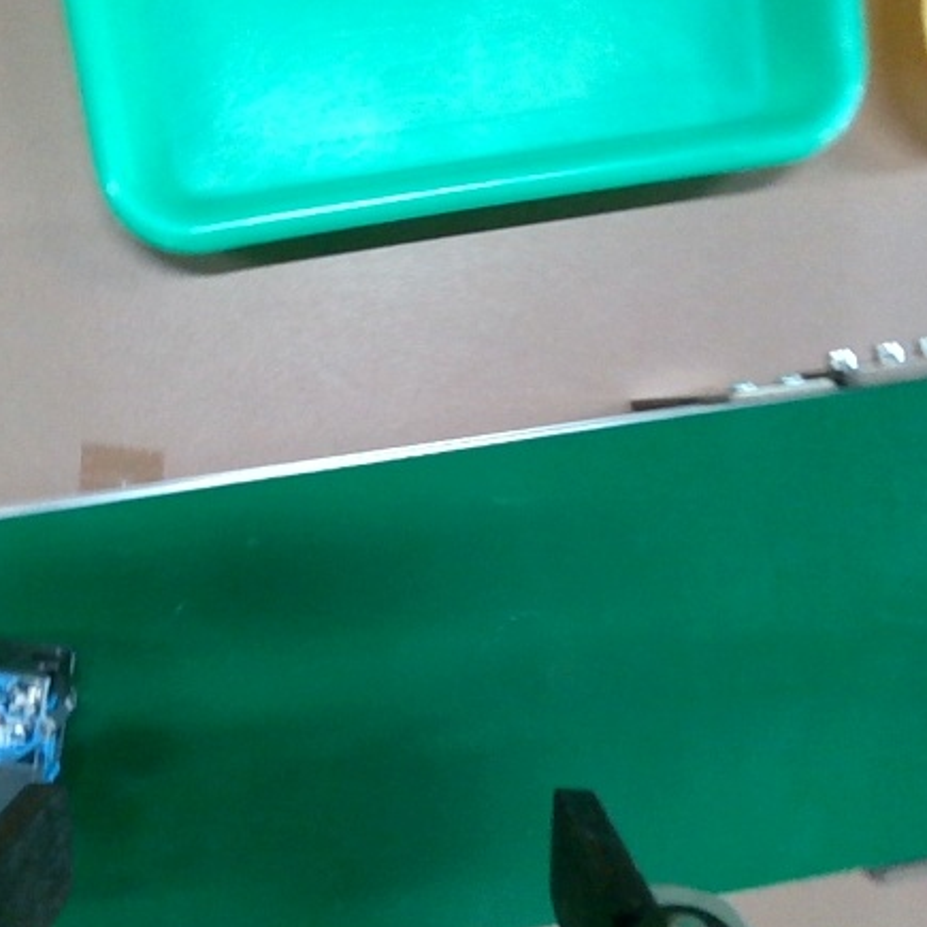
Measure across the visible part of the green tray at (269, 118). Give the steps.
Actual size ~ 24.6 cm
Edge pixels: (90, 124), (847, 124)
Apparent size = 847 - 90 = 757 px
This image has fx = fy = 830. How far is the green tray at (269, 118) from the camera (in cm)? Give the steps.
Depth = focal length * actual size / apparent size = 830 * 24.6 / 757 = 27.0 cm
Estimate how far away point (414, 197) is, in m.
0.264
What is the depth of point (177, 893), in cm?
24.0
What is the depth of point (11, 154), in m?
0.279
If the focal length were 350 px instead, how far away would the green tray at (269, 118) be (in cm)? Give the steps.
Depth = focal length * actual size / apparent size = 350 * 24.6 / 757 = 11.4 cm
